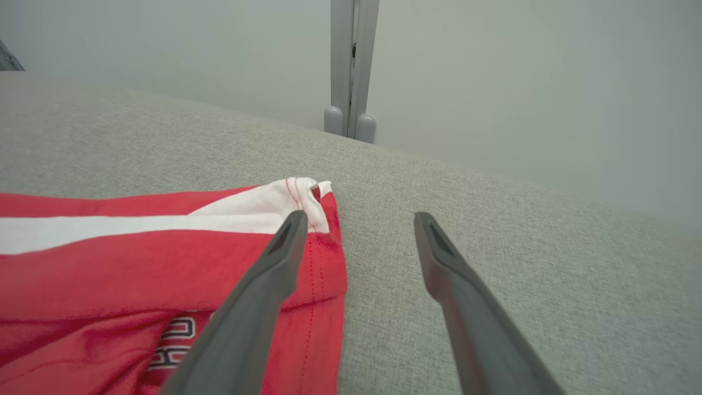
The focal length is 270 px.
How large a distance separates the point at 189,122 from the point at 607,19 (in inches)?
21.63

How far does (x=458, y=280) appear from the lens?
7.5cm

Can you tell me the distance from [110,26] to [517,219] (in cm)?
83.6

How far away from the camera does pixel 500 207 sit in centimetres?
22.6

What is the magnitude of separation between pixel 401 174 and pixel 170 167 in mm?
195

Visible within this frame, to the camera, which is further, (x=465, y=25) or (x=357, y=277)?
(x=465, y=25)

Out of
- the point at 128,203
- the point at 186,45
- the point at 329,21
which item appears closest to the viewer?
the point at 128,203

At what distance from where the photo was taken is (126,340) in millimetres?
104

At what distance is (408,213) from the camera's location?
0.21 meters

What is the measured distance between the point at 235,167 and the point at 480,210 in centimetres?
20.5

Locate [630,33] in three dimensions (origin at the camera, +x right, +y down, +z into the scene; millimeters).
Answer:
(389, -227, 352)

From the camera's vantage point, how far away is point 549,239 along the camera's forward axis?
0.20 m

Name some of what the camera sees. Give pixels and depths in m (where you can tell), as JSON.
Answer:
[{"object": "hem", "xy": [324, 257]}, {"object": "grey post", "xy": [341, 66], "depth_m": 0.500}]

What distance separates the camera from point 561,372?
5.46 inches

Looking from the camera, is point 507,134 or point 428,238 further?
point 507,134

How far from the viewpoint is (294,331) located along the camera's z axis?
0.13 m

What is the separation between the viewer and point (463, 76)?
17.84 inches

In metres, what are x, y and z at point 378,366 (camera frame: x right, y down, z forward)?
(0.014, 0.084, 0.133)
